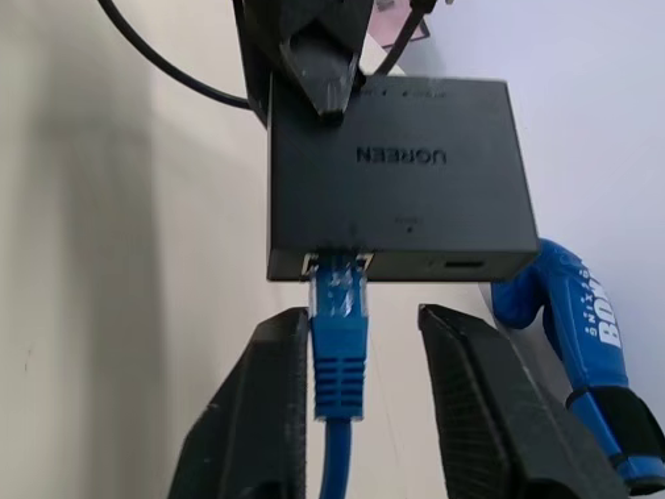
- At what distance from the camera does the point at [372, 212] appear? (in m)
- About 0.112 m.
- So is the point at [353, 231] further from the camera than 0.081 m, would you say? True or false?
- True.
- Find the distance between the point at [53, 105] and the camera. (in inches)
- About 8.9 in.
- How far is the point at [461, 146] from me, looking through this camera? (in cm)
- About 11.9 cm.
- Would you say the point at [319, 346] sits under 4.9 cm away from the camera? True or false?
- False.
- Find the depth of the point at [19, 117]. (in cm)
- About 20.9 cm.
